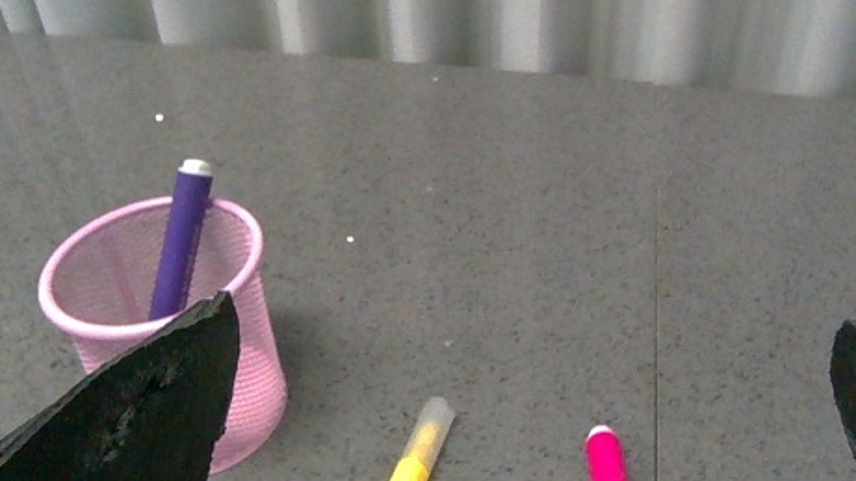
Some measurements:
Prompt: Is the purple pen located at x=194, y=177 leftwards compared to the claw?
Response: yes

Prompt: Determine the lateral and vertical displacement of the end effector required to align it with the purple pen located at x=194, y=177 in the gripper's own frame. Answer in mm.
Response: 128 left; 89 down

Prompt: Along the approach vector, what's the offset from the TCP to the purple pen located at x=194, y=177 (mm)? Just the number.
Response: 192

